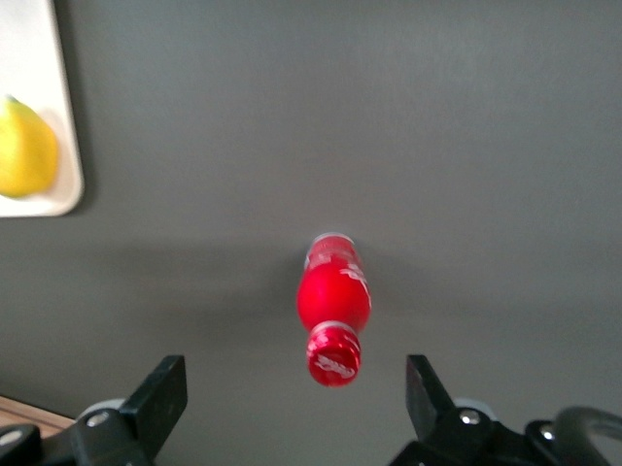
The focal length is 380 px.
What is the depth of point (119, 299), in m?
0.376
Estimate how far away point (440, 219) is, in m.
0.349
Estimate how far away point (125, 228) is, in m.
0.361
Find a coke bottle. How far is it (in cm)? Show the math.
Position in the image: (333, 298)
Endpoints: (299, 315), (370, 303)
Span in the image = sqrt((370 - 299)^2 + (315 - 303)^2) = 72 px
Real span: about 4.2 cm
Distance from the camera = focal length * real span / span in the image = 380 * 4.2 / 72 = 22.2 cm
